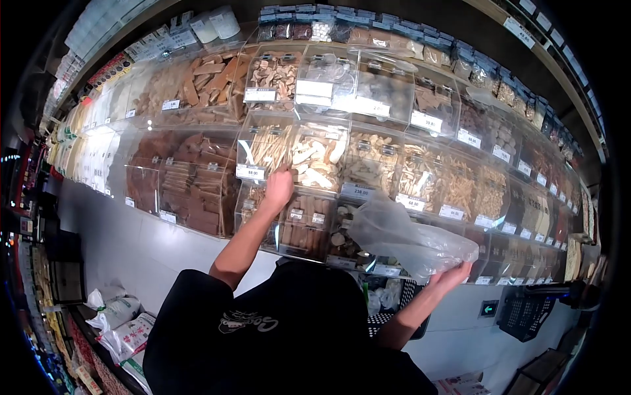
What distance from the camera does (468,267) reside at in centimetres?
32.0

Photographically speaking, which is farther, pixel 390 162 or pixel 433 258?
pixel 390 162

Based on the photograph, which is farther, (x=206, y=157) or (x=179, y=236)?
(x=179, y=236)

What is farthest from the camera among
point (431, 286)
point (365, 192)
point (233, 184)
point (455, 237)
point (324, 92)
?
point (233, 184)

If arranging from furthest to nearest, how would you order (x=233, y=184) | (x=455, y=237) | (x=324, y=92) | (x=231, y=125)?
(x=233, y=184)
(x=231, y=125)
(x=324, y=92)
(x=455, y=237)

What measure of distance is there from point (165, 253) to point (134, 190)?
1293mm

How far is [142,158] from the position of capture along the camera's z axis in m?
0.678

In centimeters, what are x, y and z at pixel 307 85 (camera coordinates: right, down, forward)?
(0.7, -34.1, 49.0)

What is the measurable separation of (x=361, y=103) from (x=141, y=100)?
3.241 feet

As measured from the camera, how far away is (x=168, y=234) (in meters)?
1.661

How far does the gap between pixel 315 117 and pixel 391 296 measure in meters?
1.081

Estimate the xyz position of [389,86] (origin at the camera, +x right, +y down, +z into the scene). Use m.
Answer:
(0.246, -0.355, 0.476)

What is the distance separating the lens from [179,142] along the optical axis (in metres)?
0.703

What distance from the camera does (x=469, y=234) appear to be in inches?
24.31

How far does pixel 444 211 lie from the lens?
542 millimetres

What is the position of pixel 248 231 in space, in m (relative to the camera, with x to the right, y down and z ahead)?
(-0.131, 0.054, 0.453)

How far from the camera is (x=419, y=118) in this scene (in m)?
0.470

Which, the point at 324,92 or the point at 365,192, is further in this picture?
the point at 365,192

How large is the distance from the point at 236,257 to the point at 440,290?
456mm

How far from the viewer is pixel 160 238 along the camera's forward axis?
5.365ft

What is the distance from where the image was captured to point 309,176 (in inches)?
24.34

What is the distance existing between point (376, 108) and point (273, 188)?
0.363 m

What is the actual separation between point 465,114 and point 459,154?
14.7 cm
